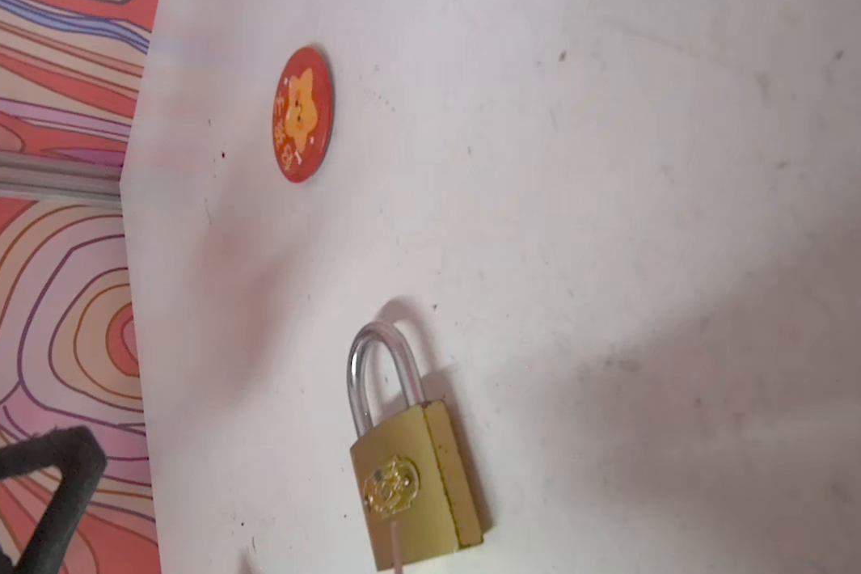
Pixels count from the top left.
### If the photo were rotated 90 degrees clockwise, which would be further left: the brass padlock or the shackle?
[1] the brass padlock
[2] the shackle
[1] the brass padlock

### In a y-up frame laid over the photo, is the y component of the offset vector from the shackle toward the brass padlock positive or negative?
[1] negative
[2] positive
[1] negative

